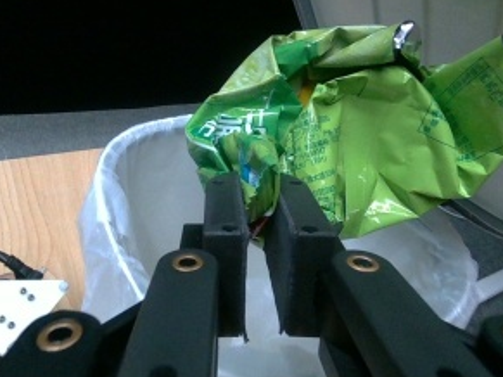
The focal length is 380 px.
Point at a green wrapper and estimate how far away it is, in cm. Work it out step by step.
Location: (389, 130)
Edge pixels: (363, 26), (371, 230)
Apparent span = √((371 - 363)² + (230 - 26)²) = 204 px
Physical span ≈ 6.8 cm
Distance = focal length × physical span / apparent span = 380 × 6.8 / 204 = 12.7 cm
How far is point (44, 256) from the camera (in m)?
0.433
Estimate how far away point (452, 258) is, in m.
0.212
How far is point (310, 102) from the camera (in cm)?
12.6
